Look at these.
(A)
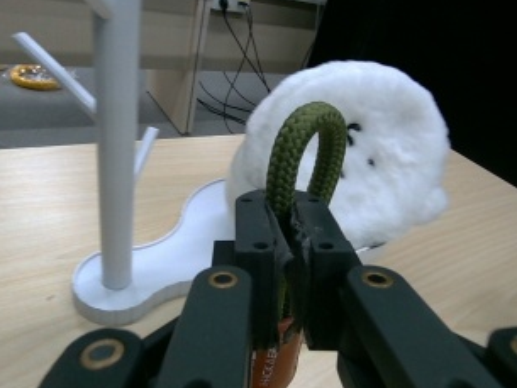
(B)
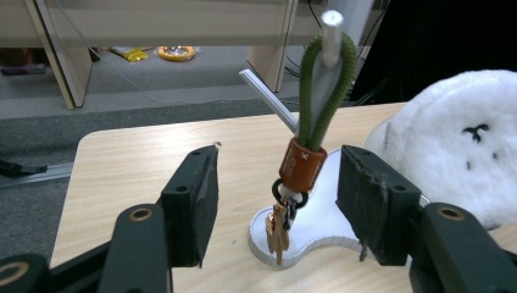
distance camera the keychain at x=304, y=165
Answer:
14.9 cm
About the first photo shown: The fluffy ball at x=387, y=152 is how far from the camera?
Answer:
26.4 cm
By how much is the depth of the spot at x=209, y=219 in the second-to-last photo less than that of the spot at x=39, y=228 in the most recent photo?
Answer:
59.4 cm
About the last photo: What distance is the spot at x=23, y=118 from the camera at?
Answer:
130.9 cm
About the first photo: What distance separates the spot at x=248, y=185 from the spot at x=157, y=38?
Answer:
145.3 cm
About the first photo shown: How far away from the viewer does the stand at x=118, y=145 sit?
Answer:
18.7 cm
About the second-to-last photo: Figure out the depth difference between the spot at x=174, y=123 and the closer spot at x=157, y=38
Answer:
39.5 cm
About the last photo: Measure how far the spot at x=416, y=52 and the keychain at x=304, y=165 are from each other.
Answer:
143.2 cm
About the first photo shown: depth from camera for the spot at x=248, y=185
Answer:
25.1 cm
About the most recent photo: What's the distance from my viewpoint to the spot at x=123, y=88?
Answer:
163.1 cm
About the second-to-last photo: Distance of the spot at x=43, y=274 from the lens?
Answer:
25.9 cm
